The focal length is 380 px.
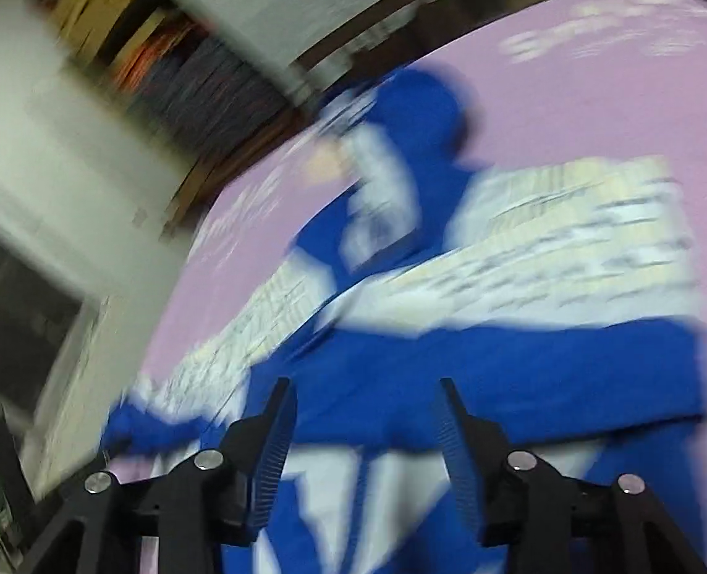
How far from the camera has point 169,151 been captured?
1393 mm

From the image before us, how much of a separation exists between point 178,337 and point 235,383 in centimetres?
22.4

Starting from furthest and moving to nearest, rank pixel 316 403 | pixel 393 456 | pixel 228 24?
pixel 228 24, pixel 316 403, pixel 393 456

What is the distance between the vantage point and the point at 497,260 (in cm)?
21.5

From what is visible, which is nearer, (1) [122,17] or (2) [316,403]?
(2) [316,403]

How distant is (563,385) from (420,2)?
33.34 inches

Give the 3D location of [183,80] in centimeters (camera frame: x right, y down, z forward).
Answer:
(-65.7, -79.5, 119.7)

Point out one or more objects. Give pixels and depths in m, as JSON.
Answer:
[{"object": "jacket", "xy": [490, 322], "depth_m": 0.191}]

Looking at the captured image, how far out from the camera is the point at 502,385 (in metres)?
0.162

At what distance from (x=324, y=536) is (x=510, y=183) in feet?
0.828

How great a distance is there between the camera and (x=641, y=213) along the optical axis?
0.161 meters

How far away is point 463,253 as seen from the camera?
0.235m

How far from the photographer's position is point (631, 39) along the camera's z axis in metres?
0.243

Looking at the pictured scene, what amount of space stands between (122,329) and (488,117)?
51.04 inches

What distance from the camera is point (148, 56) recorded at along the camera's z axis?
1121 millimetres

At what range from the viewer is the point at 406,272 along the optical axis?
0.244m

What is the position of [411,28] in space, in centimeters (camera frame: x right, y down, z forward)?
(14.2, -65.4, 78.8)

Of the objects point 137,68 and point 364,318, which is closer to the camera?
point 364,318
